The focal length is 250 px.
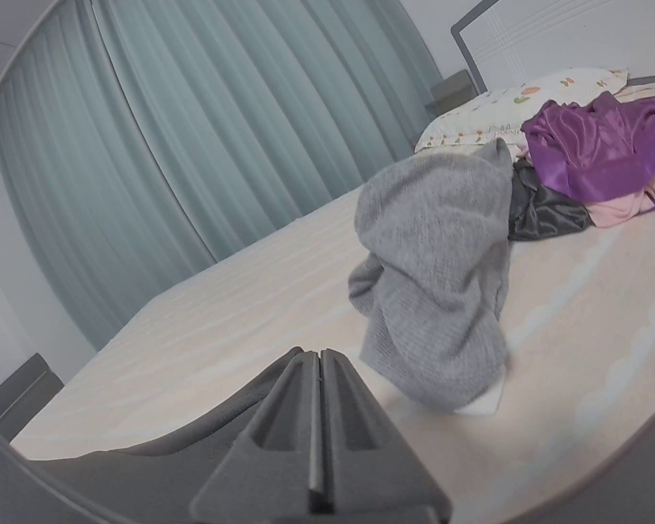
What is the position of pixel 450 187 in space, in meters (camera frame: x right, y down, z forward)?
(0.108, -0.062, 0.197)

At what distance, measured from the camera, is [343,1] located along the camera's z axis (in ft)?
3.069

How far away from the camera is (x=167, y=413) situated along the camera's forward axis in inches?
10.13

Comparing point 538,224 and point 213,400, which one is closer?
point 538,224

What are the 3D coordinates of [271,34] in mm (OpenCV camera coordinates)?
(-289, -1203, 963)

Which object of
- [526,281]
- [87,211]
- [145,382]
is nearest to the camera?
[526,281]

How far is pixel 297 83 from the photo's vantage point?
3.562 ft

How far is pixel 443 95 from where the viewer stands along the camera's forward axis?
1.063 metres

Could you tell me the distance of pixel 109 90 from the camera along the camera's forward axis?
0.936 meters

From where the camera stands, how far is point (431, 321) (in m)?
0.138

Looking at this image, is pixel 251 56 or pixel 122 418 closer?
pixel 122 418

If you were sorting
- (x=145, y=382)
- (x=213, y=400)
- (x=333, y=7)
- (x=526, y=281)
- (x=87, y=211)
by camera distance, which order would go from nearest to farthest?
(x=526, y=281)
(x=213, y=400)
(x=145, y=382)
(x=333, y=7)
(x=87, y=211)

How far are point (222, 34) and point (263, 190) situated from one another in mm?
936

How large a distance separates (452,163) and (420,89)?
1397 millimetres

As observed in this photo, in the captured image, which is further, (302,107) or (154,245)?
(154,245)

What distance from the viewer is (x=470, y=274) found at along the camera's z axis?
0.525 feet

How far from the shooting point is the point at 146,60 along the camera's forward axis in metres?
0.913

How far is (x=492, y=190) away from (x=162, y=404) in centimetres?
47.4

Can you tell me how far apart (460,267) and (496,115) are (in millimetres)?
586

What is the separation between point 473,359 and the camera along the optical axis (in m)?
0.119

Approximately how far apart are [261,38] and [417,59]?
0.915m

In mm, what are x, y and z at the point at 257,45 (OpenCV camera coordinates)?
(-365, -1142, 980)

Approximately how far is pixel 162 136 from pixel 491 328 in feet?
5.274
